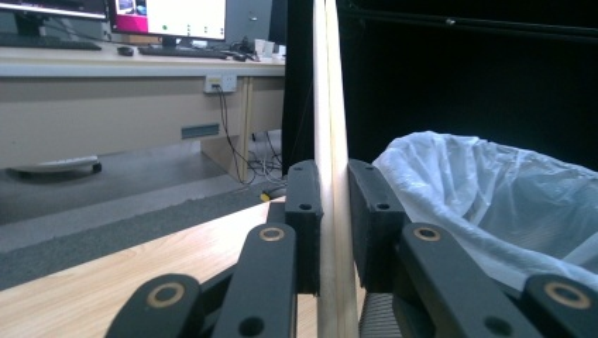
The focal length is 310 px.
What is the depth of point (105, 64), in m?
1.204
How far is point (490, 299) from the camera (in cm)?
5.1
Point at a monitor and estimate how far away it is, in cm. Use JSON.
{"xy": [168, 19], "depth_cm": 159.2}
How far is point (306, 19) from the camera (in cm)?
139.3
